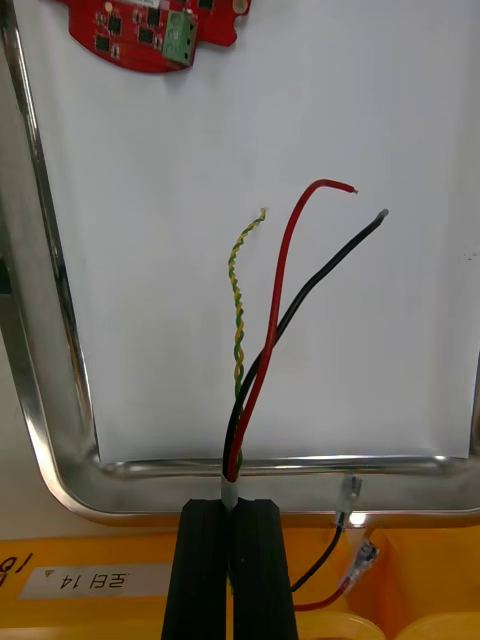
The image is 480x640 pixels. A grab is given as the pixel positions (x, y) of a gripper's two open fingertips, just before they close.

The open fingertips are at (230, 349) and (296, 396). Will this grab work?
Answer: Yes

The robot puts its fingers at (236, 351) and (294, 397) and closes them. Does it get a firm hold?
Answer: Yes

